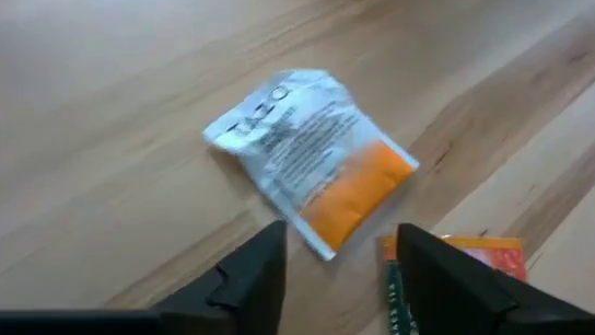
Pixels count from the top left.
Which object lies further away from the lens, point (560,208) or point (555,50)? point (555,50)
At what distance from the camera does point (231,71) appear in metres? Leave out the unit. 0.170
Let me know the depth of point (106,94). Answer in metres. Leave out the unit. 0.153
